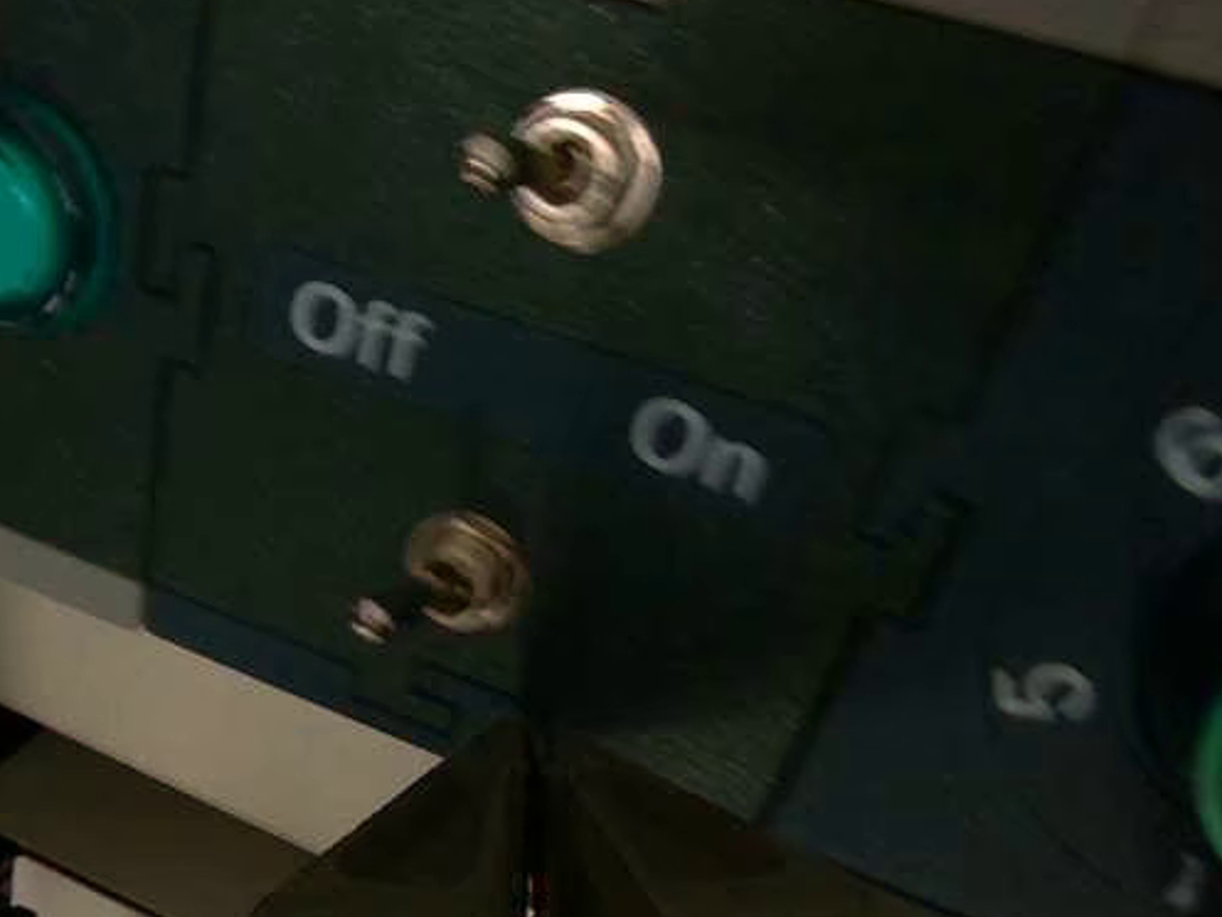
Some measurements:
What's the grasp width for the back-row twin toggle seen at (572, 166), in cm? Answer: I'd estimate 1.9 centimeters.
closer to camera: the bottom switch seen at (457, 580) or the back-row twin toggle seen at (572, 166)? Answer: I'd say the back-row twin toggle.
